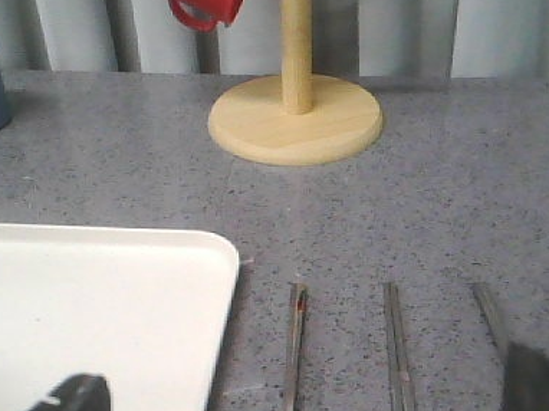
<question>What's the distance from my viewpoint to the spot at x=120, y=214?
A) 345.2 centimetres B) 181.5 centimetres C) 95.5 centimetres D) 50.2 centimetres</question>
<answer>D</answer>
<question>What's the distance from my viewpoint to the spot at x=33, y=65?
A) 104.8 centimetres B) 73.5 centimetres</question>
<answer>B</answer>
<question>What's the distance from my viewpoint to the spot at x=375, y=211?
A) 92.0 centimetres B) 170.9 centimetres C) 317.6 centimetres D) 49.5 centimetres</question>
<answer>D</answer>
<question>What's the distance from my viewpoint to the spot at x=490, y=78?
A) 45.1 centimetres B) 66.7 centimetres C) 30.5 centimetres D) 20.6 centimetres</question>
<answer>B</answer>
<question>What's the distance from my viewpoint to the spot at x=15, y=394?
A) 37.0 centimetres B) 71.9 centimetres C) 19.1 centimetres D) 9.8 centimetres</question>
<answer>A</answer>
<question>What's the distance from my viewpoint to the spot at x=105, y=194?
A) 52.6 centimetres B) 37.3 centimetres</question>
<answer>A</answer>
